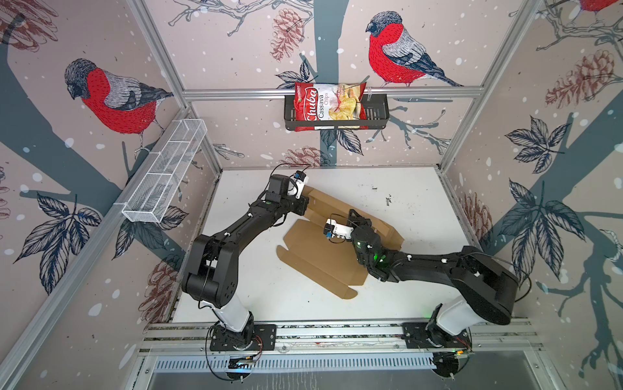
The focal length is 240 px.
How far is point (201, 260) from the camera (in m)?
0.473
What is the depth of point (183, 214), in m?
0.987
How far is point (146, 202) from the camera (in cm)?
70.8
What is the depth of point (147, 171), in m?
0.724
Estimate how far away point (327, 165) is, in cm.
127.1
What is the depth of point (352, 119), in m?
0.894
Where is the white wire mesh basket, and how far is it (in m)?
(152, 200), 0.710 m
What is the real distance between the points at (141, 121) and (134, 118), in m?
0.029
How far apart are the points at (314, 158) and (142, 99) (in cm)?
74.0
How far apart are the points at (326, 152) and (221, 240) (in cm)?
81.7
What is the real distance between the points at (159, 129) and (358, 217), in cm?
78.0
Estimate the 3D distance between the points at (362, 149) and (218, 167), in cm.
76.1
